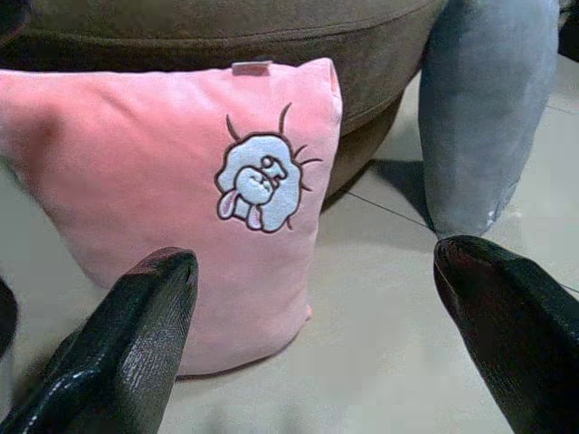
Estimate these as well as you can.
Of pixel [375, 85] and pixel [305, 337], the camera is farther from pixel [305, 337].
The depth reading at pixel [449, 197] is 56.7 cm.
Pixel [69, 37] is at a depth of 30.7 cm.
